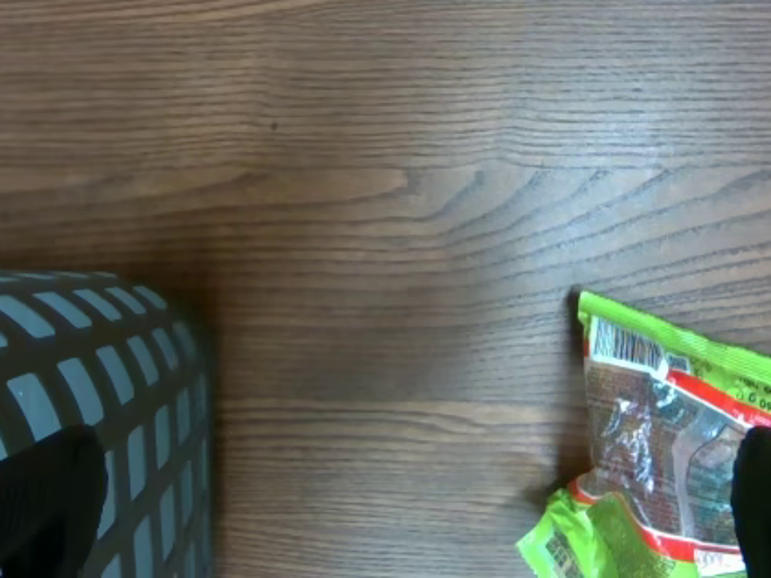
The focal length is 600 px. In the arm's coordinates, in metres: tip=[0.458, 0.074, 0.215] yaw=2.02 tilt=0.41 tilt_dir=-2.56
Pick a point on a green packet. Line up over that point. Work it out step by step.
Green packet: pixel (637, 522)
Where the gripper would land: (432, 293)
Offset right in the image ≈ 0.094 m
Offset up in the image ≈ -0.095 m
Image right, in the arm's axes = (cos(yaw), sin(yaw)) = (cos(2.02), sin(2.02)) = (-0.434, 0.901)
Image up, in the arm's axes = (-sin(yaw), cos(yaw)) = (-0.901, -0.434)
Move = offset right * image right + offset up * image up = 0.094 * (-0.434, 0.901) + (-0.095) * (-0.901, -0.434) = (0.045, 0.126) m
Goal = tip + move = (0.458, 0.074) + (0.045, 0.126) = (0.503, 0.200) m
Length of the move = sqrt(0.045^2 + 0.126^2) = 0.134 m
Lined up before moving (within 0.02 m)? 0.134 >= 0.02, so no
